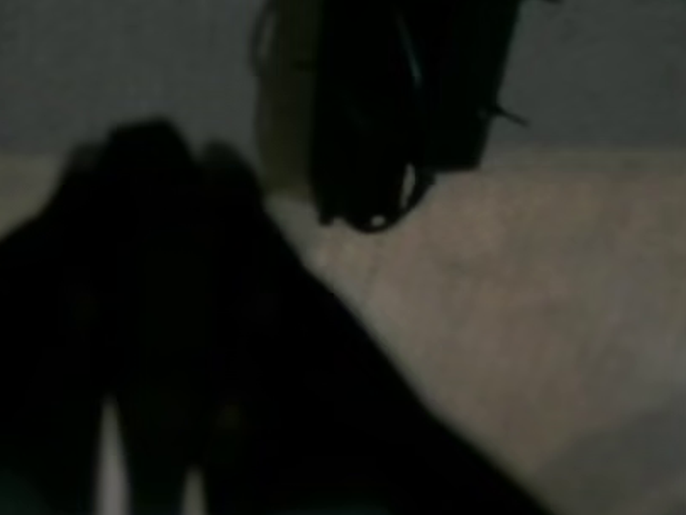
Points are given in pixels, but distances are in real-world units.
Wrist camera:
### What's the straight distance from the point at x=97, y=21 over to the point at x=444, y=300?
28.1 centimetres.

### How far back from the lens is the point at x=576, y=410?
67.6 centimetres.

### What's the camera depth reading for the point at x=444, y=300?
60.3 centimetres.

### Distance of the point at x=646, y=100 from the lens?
53.4 centimetres.

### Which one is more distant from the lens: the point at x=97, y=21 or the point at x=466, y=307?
The point at x=466, y=307.

